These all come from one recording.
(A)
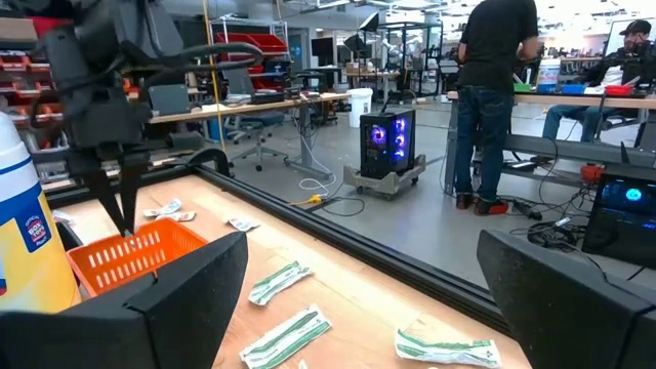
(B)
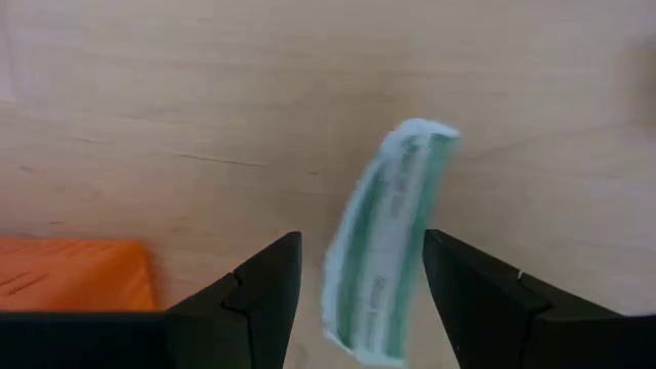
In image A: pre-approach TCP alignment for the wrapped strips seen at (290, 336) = left: 4.5 cm / down: 17.8 cm
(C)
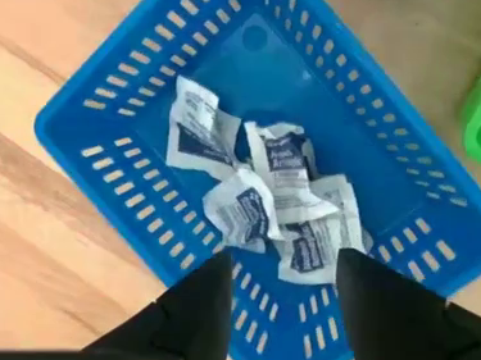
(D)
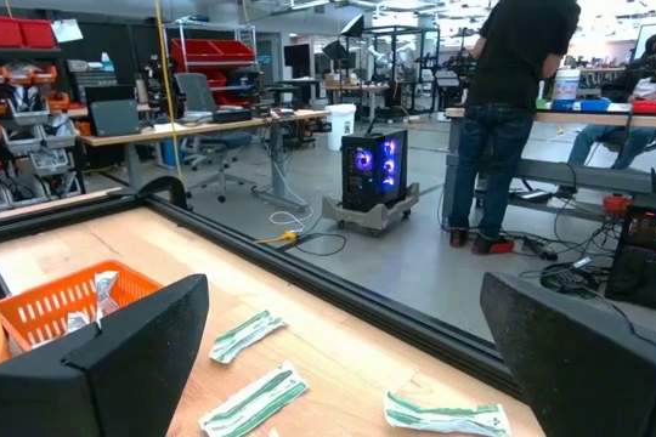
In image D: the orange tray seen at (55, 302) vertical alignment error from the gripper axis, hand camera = down: 15.1 cm
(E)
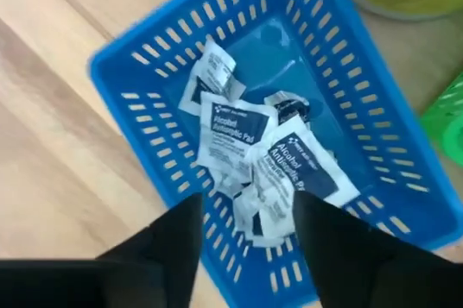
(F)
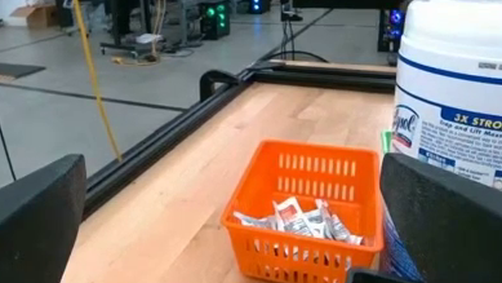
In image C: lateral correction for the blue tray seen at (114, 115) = left
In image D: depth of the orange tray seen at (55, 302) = 37.4 cm
